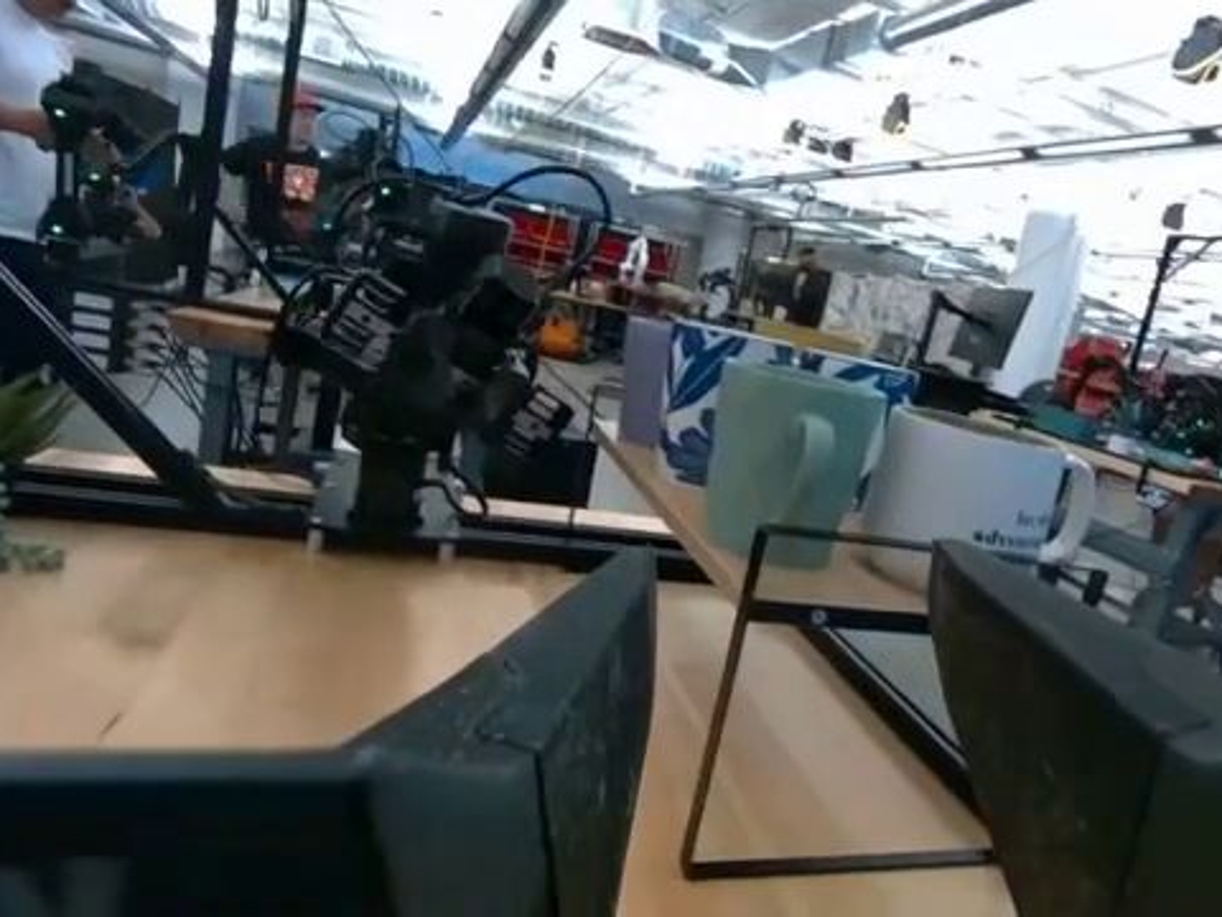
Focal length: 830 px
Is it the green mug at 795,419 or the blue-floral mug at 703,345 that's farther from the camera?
The blue-floral mug
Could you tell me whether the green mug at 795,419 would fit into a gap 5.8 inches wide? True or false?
True
